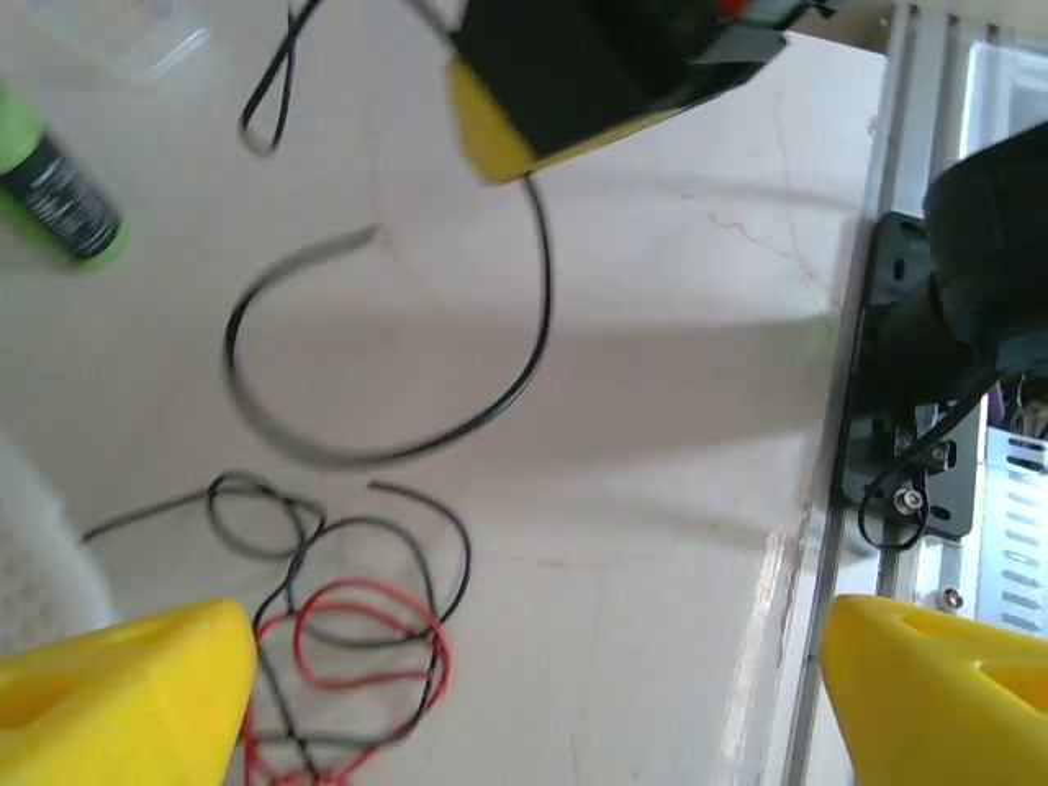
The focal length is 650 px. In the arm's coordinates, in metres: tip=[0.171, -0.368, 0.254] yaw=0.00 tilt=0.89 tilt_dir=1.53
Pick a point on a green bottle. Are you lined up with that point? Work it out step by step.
Green bottle: pixel (58, 189)
Spot straight below the gripper: (509, 676)
Offset right in the picture ≈ -0.238 m
Offset up in the picture ≈ 0.231 m
Picture right, in the arm's axes = (cos(yaw), sin(yaw)) = (cos(0.00), sin(0.00)) = (1.000, 0.000)
Picture up, in the arm's axes = (-sin(yaw), cos(yaw)) = (0.000, 1.000)
Move = offset right * picture right + offset up * picture up = -0.238 * (1.000, 0.000) + 0.231 * (0.000, 1.000) = (-0.238, 0.231) m
Goal = tip + move = (0.171, -0.368) + (-0.238, 0.231) = (-0.067, -0.137) m
Length of the move = sqrt((-0.238)^2 + 0.231^2) = 0.332 m
Lined up (within 0.02 m)? 0.332 >= 0.02, so no
